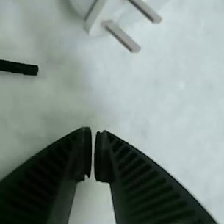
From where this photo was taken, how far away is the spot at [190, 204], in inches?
3.6 in
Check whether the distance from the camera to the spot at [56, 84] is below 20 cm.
Yes
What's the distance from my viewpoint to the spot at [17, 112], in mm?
133 mm
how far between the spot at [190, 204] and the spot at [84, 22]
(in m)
0.082 m
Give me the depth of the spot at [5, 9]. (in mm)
135 mm
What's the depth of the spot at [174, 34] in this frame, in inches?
5.4 in
